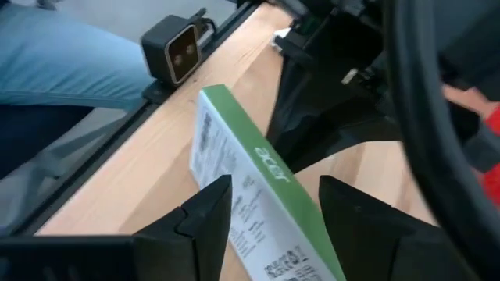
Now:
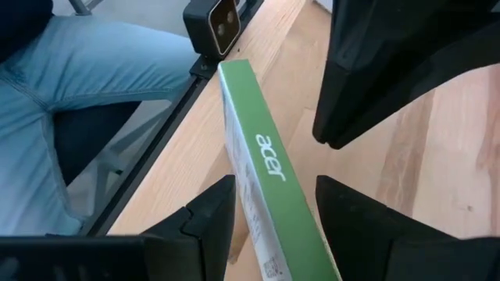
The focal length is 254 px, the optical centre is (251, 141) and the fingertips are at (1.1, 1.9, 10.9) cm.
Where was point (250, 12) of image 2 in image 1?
[213, 46]
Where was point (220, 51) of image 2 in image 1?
[175, 80]
